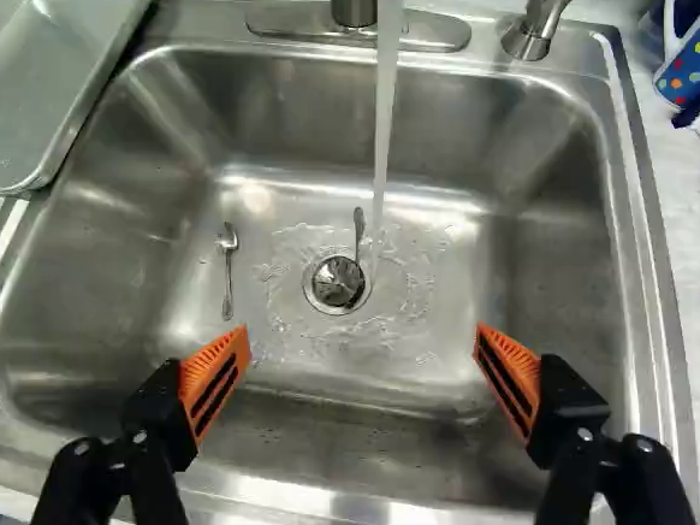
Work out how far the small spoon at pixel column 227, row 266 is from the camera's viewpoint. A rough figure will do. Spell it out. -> nineteen inches
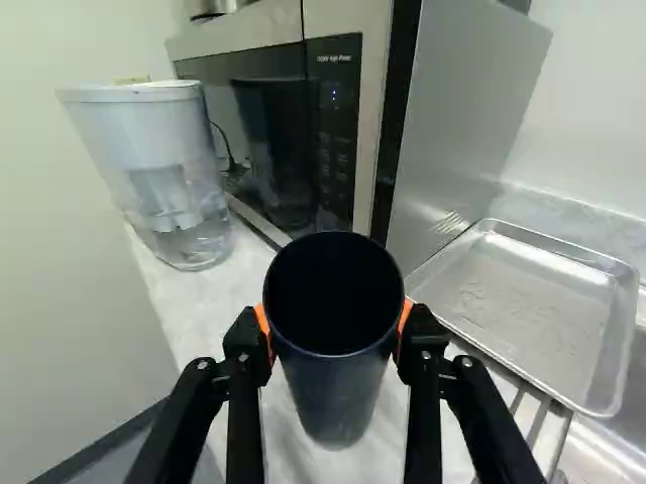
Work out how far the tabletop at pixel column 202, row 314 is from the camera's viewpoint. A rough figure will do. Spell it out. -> thirteen inches
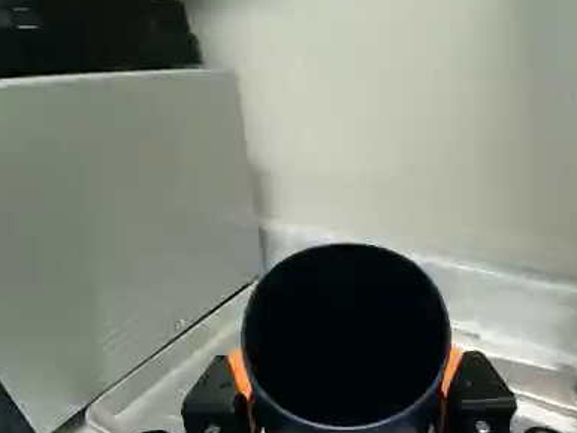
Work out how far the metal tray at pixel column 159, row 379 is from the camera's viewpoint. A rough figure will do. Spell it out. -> seventeen inches
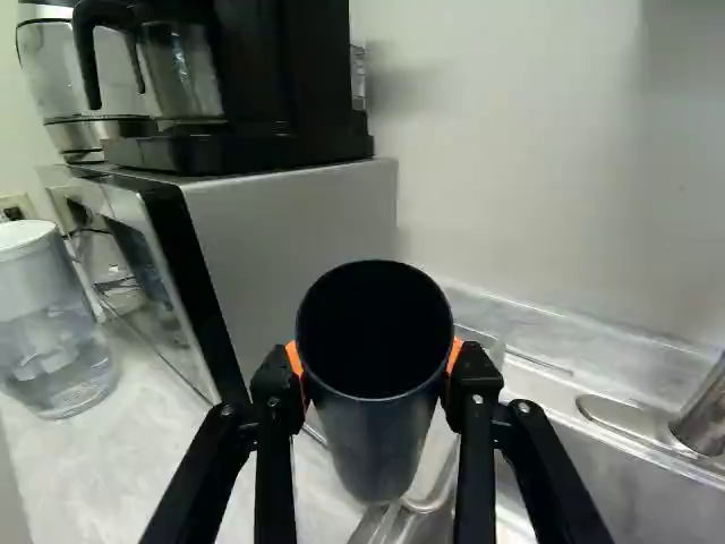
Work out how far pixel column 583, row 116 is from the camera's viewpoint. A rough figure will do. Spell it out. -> fourteen inches
